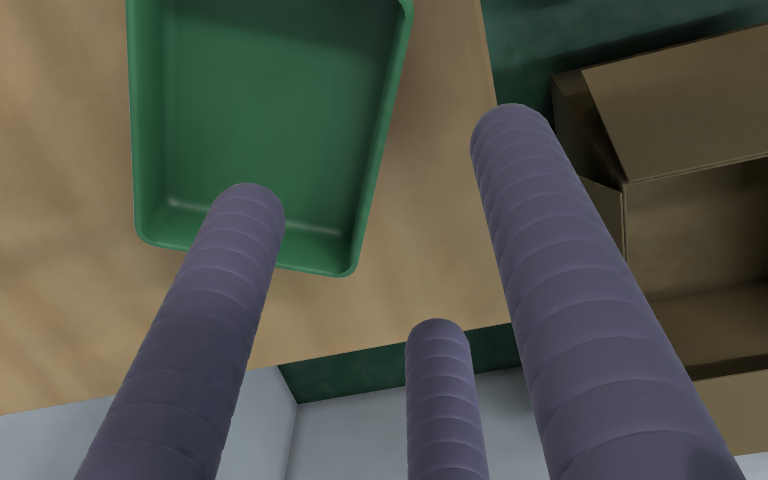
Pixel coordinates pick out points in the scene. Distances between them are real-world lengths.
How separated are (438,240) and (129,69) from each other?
0.189 m

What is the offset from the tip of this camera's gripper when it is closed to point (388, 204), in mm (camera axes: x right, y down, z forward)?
(-1, -16, 174)

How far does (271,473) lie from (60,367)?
1068 mm

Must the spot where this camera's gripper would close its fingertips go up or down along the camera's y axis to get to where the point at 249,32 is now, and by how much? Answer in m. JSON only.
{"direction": "up", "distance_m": 0.069}

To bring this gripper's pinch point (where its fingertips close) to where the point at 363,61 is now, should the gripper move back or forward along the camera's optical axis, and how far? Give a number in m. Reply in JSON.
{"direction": "forward", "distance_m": 0.067}

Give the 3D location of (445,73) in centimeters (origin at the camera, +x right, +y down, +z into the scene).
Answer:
(2.9, -7.8, 27.4)

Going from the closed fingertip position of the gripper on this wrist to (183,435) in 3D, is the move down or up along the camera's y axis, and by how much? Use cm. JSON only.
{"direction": "down", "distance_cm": 2.8}

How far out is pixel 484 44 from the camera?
26.7 centimetres

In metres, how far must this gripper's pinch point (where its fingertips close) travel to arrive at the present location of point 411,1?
0.074

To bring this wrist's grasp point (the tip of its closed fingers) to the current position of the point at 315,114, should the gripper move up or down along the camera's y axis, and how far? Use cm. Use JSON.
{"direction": "up", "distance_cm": 4.4}

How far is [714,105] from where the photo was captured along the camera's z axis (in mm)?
761

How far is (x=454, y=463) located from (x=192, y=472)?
5.8 cm

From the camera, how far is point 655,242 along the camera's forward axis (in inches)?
50.41

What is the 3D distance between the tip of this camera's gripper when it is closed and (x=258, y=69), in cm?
10.3

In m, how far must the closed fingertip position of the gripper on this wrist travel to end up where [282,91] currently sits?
0.099

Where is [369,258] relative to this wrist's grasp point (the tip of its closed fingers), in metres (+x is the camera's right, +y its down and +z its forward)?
(-0.012, 0.014, 0.194)

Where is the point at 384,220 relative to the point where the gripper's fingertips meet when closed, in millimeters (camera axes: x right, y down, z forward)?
(-3, -8, 179)

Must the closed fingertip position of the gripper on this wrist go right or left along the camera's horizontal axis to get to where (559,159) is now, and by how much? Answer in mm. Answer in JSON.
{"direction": "right", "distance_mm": 26}

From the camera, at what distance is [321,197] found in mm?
240

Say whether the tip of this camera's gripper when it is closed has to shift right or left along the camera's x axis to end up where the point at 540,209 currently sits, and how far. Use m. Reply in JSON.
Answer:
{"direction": "right", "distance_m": 0.019}
